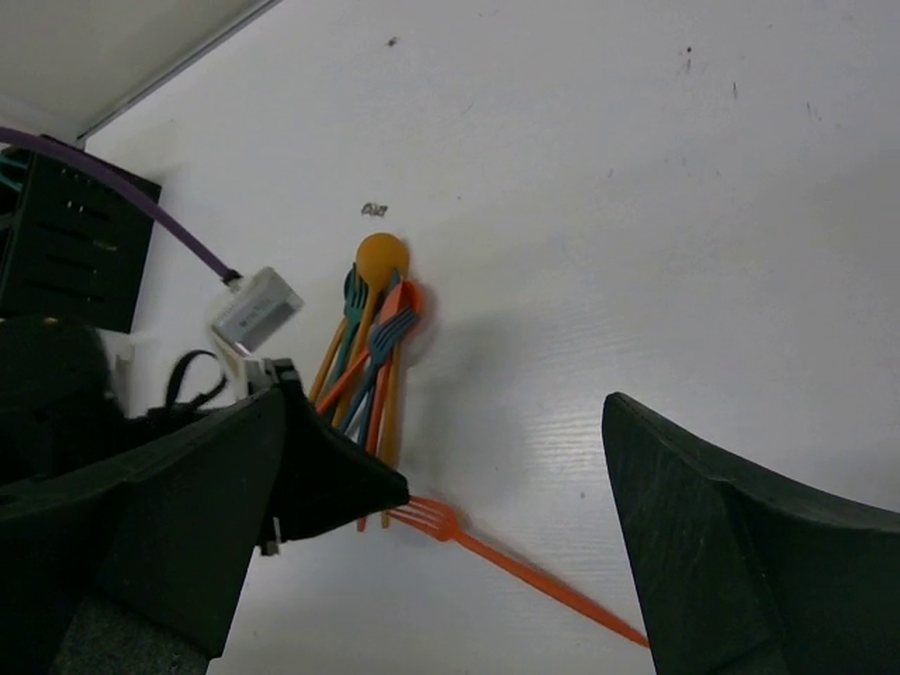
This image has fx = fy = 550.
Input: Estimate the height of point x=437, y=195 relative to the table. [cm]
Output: Around 0.0 cm.
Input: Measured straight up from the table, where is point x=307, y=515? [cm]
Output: Around 8.9 cm.
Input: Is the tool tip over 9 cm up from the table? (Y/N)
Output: Y.
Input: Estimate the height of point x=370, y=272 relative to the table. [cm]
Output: Around 2.6 cm.
